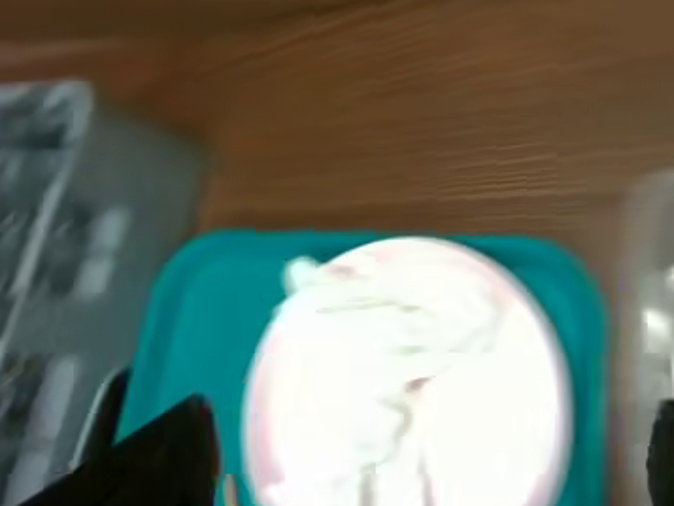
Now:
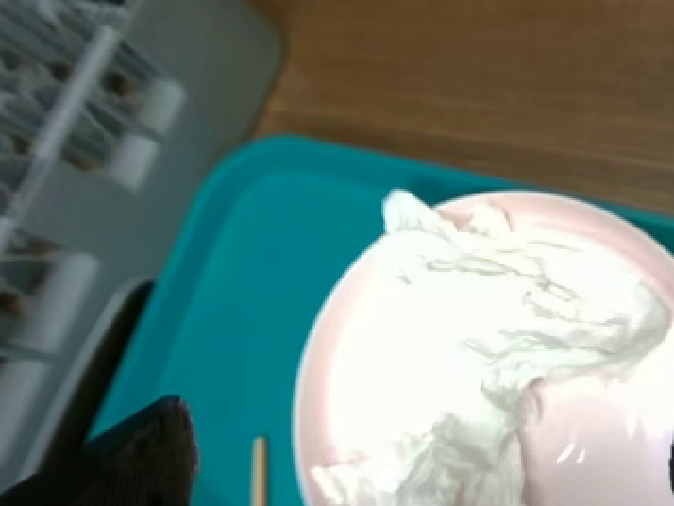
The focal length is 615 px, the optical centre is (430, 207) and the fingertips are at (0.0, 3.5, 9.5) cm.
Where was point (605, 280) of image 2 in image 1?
[453, 295]
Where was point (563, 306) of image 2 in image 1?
[427, 321]
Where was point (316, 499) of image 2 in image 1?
out of view
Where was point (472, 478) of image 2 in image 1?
[376, 470]
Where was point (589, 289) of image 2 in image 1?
[441, 305]
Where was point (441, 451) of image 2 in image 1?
[354, 454]
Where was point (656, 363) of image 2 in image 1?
[495, 350]
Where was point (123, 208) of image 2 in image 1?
[94, 313]
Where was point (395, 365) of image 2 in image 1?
[314, 394]
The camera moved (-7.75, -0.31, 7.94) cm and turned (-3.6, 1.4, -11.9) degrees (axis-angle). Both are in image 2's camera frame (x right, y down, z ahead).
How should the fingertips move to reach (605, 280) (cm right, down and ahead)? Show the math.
In image 1: (453, 295)
Lens distortion: small
Without the rotation = (453, 295) rotated by (3.6, -1.4, 11.9) degrees = (423, 257)
Shift in x = 423 - 605 = -182 px
Pixels from centre = 423 - 430 = -7 px
Depth = (focal length · move right - pixels from centre · move ahead) / shift = (615 · (-7.75) - (-7) · 7.94) / (-182) = (-4766.25 - (-55.58)) / (-182) = -4710.67 / (-182) = 25.9 cm
Right of the camera = (x - centre x) · depth / focal length = (605 - 430) · 25.9 / 615 = 7.4 cm
Down from the camera = (y - centre y) · depth / focal length = (280 - 207) · 25.9 / 615 = 3.1 cm
From the fingertips = (right, down, depth) - fingertips = (7.4, 3.1, 25.9) - (0.0, 3.5, 9.5) = (7.4, -0.4, 16.4) cm
Between the fingers? no
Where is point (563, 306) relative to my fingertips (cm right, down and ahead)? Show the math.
In image 1: (427, 321)
Lens distortion: small
Without the rotation = (427, 321) rotated by (3.6, -1.4, 11.9) degrees = (393, 277)
Shift in x = 393 - 563 = -170 px
Pixels from centre = 393 - 430 = -37 px
Depth = (focal length · move right - pixels from centre · move ahead) / shift = (615 · (-7.75) - (-37) · 7.94) / (-170) = (-4766.25 - (-293.78)) / (-170) = -4472.47 / (-170) = 26.3 cm
Right of the camera = (x - centre x) · depth / focal length = (563 - 430) · 26.3 / 615 = 5.7 cm
Down from the camera = (y - centre y) · depth / focal length = (306 - 207) · 26.3 / 615 = 4.2 cm
From the fingertips = (right, down, depth) - fingertips = (5.7, 4.2, 26.3) - (0.0, 3.5, 9.5) = (5.7, 0.7, 16.8) cm
Between the fingers? no
